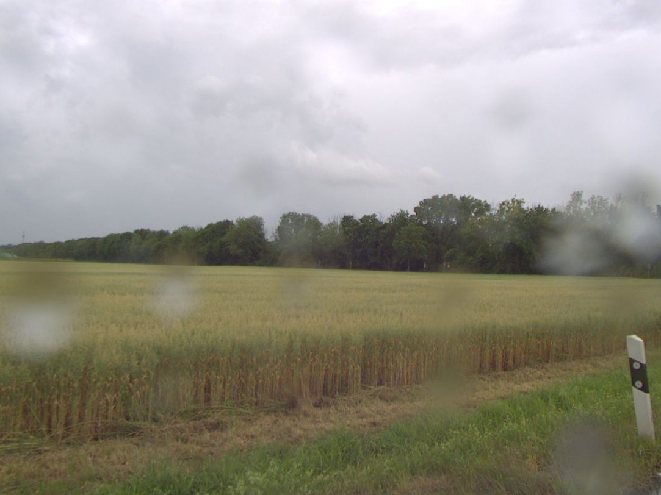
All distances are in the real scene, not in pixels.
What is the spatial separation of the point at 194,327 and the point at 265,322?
1446mm

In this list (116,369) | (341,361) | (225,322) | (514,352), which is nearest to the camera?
(116,369)

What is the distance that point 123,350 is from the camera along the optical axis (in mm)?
6980

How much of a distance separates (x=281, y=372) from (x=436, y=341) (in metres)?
3.36

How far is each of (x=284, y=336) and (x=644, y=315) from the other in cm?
1062

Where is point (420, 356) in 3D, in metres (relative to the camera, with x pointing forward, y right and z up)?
(10.07, 1.50, -1.76)

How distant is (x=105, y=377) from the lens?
21.1ft

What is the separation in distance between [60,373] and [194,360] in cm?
176

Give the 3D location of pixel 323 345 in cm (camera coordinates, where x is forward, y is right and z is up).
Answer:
(847, -11, -133)

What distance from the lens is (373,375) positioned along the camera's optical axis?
9.33 m

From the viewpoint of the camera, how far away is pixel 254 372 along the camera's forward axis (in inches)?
309

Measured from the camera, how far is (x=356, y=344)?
347 inches

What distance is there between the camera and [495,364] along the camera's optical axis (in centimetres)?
1148

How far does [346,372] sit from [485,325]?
11.4 ft

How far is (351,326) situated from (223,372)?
103 inches

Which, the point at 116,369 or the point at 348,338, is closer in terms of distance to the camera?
the point at 116,369

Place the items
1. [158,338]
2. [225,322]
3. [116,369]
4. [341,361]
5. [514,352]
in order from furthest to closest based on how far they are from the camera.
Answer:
[514,352] > [225,322] > [341,361] > [158,338] > [116,369]

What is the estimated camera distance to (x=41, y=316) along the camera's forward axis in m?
9.02

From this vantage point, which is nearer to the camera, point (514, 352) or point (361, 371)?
point (361, 371)

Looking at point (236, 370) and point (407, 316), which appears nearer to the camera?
point (236, 370)

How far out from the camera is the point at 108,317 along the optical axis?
31.4 feet

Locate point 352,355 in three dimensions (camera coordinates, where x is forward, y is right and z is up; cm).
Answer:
(882, 32, -153)

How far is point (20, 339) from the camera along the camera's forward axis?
6837 millimetres
